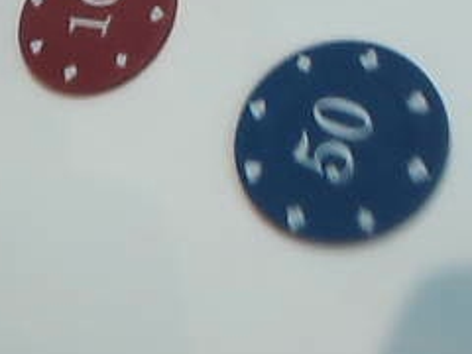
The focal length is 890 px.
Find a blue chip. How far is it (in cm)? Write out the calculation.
Position in the image: (343, 134)
Edges: (236, 141), (449, 141)
Apparent size = 449 - 236 = 213 px
Physical size ≈ 3.8 cm
Distance = focal length × physical size / apparent size = 890 × 3.8 / 213 = 15.9 cm
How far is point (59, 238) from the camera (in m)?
0.181
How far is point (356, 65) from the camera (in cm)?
16.8
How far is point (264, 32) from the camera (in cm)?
18.0
